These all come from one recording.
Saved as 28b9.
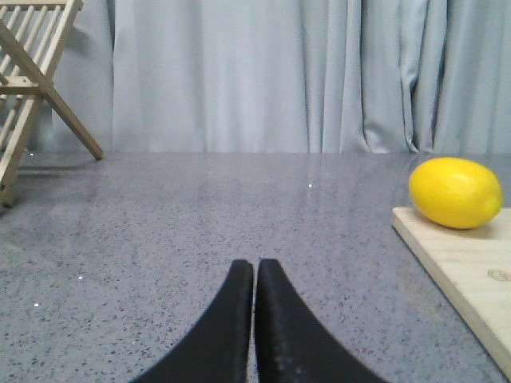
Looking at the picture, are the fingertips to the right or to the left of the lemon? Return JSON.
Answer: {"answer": "left"}
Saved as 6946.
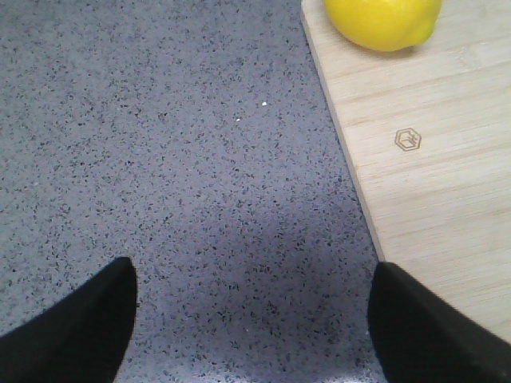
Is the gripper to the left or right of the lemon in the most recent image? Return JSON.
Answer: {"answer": "left"}
